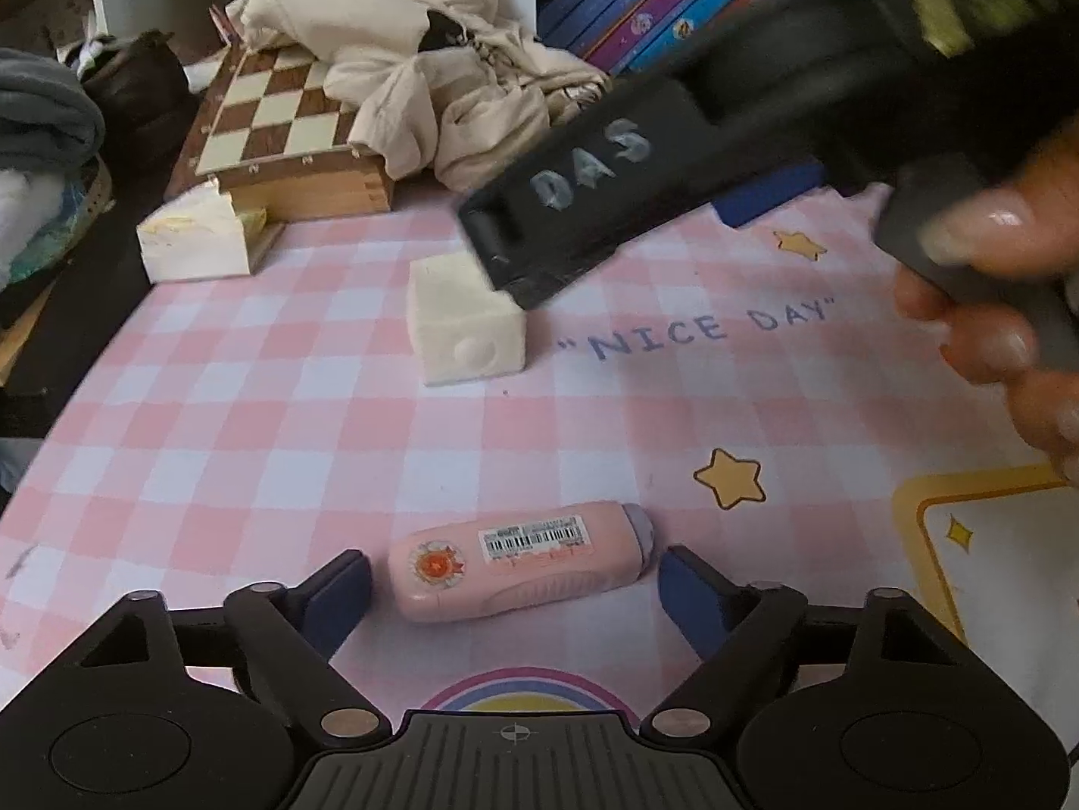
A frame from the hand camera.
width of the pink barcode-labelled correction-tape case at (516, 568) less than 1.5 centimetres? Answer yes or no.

No

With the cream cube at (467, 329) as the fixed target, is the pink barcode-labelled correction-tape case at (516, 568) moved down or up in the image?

Up

